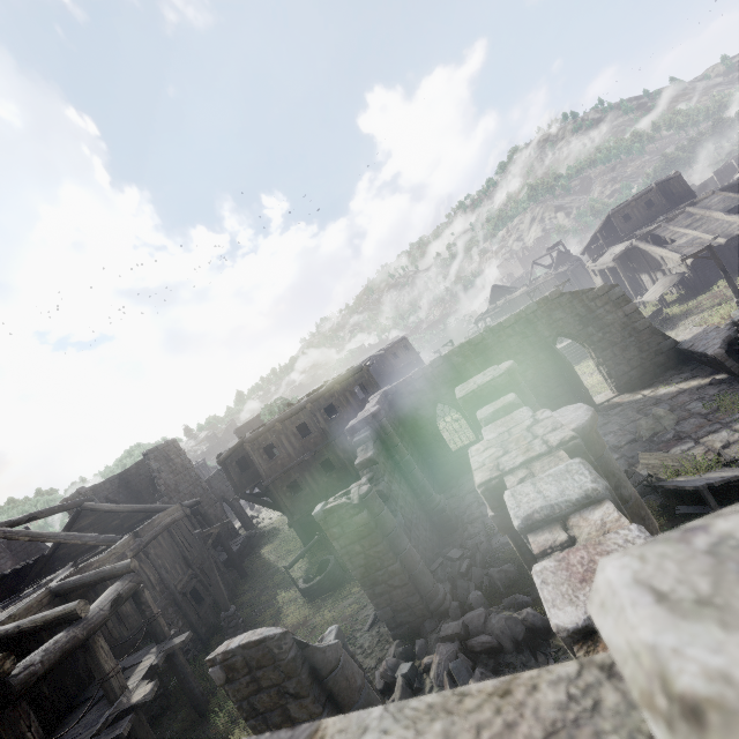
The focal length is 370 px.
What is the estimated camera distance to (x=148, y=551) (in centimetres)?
1623

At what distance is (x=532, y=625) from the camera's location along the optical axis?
832 cm

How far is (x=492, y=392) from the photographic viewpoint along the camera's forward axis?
8758mm

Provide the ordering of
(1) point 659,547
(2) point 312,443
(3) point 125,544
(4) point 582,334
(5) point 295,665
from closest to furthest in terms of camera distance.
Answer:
1. (1) point 659,547
2. (5) point 295,665
3. (3) point 125,544
4. (4) point 582,334
5. (2) point 312,443

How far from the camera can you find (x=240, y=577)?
23188 mm

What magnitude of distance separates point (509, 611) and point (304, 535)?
16.0 m

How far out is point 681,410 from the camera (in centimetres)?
1385

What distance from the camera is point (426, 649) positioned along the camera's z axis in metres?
8.91

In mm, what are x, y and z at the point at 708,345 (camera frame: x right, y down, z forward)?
(13120, -916, 14305)

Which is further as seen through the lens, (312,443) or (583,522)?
(312,443)

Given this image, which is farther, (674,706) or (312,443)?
(312,443)

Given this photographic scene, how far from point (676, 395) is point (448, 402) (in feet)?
30.8

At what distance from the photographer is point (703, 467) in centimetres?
1014

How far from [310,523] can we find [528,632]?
19019 millimetres

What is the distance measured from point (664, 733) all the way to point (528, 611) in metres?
10.5

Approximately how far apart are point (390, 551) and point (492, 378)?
5.40 meters

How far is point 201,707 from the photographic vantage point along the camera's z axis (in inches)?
445

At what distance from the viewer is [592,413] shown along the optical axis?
450 cm

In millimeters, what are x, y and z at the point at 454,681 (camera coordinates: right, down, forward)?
(1785, 6571, 7773)

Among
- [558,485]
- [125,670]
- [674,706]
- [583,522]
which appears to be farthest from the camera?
[125,670]

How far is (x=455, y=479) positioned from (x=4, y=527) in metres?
20.8

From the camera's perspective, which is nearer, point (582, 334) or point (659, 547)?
point (659, 547)

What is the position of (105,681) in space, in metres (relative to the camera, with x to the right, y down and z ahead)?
(-6.54, 7.74, 9.16)
